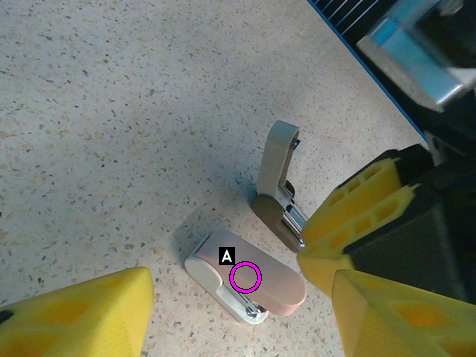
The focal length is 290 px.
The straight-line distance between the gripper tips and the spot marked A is 6.9 centimeters.
